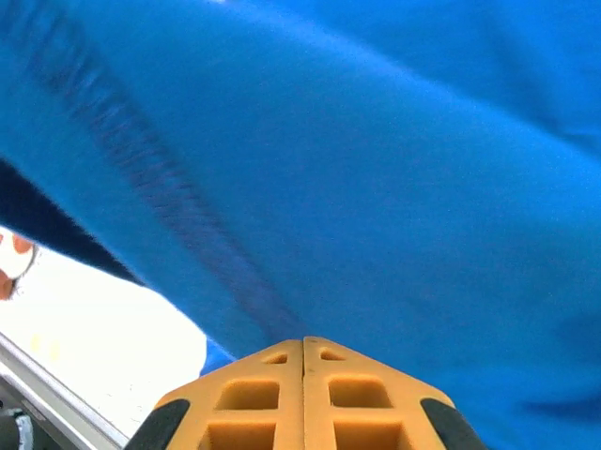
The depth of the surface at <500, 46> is 22.4 centimeters.
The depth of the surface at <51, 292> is 41.5 centimeters.
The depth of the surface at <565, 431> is 16.2 centimeters.
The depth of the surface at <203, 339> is 29.1 centimeters.
